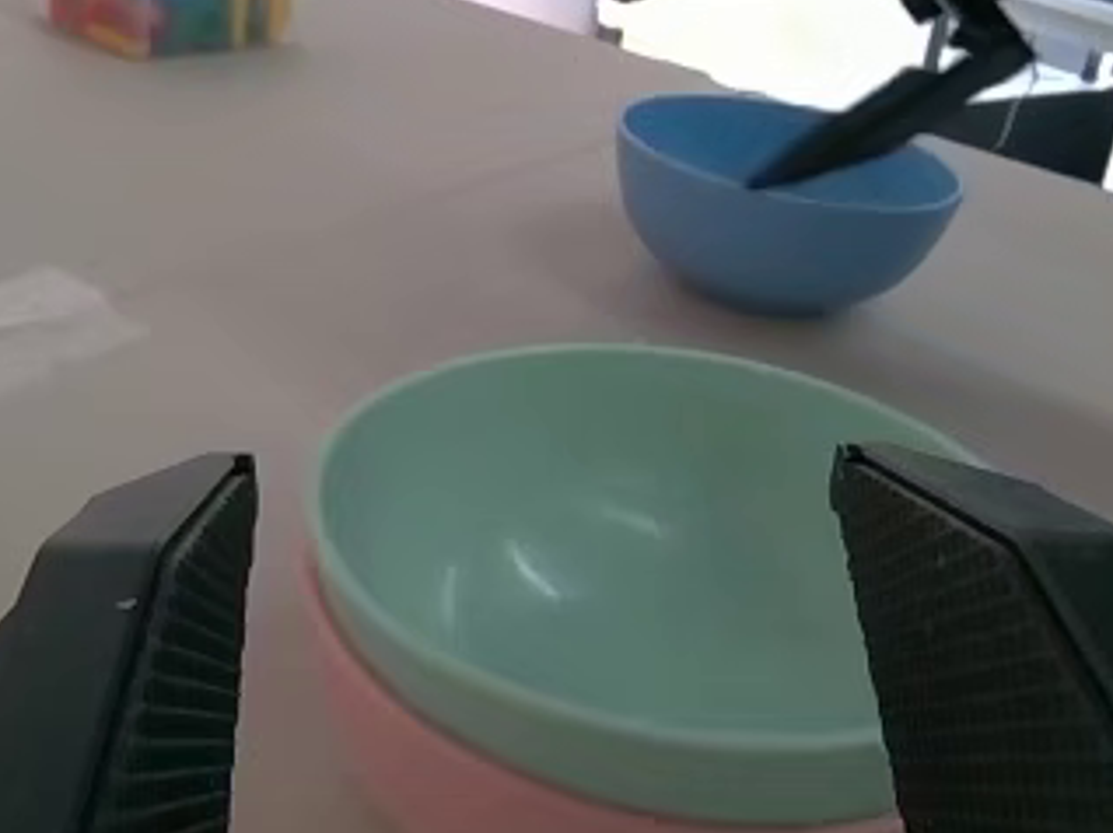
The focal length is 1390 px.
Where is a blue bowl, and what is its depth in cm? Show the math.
Position in the image: (799, 250)
Edges: (620, 175), (931, 244)
Size in pixels = √((931 - 620)² + (244 - 175)²) = 319 px
Physical size ≈ 11.3 cm
Distance from the camera = focal length · physical size / size in pixels = 1390 · 11.3 / 319 = 49.2 cm
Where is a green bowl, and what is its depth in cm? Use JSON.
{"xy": [575, 544], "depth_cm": 30.7}
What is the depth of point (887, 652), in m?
0.094
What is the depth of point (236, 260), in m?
0.507
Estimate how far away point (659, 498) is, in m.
0.309
